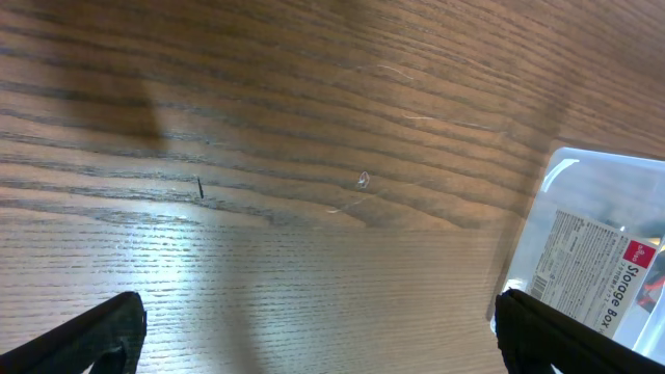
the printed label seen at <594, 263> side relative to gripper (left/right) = right
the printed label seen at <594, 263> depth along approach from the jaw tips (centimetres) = 10
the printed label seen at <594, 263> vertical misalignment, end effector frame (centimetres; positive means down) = 6
